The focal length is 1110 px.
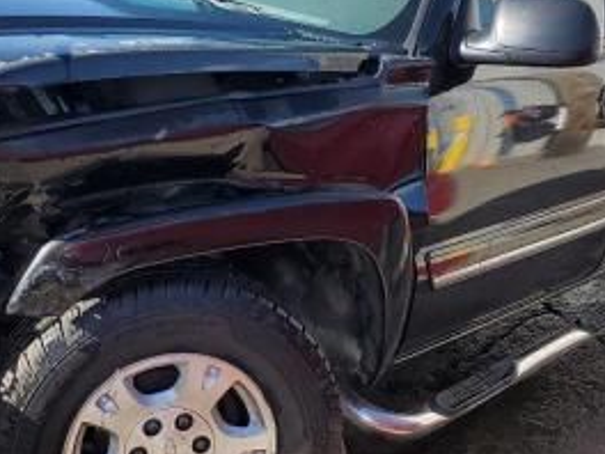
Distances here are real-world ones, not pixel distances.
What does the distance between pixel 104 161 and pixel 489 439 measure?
82.9 inches

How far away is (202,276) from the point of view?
8.62 feet

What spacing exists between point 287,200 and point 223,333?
0.35m

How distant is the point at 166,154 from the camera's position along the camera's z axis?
2460 mm

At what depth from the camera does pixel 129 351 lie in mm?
2503

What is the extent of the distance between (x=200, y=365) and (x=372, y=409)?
22.4 inches

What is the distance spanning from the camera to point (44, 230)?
2.40 metres

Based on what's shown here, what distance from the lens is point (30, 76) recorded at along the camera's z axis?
7.20ft

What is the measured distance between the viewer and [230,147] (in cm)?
255

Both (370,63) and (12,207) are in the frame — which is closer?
(12,207)

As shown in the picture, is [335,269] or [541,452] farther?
[541,452]

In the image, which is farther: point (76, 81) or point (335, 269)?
point (335, 269)

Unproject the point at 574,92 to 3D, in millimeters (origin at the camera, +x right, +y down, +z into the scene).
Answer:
(855, -424, 3547)

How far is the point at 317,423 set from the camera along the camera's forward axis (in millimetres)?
2804

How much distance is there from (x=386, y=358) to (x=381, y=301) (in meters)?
0.22

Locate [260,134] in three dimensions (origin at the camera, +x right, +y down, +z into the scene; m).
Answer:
(-0.10, -0.22, 2.60)

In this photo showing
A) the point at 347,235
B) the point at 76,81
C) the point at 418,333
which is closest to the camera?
the point at 76,81

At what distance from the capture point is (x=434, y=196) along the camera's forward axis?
3068mm

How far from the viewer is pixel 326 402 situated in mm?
2818

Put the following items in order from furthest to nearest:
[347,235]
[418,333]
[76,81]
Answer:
1. [418,333]
2. [347,235]
3. [76,81]

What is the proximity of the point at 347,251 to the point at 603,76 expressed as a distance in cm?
131

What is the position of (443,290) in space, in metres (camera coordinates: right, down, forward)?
(0.41, 0.18, 3.26)

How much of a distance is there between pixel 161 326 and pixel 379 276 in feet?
2.23
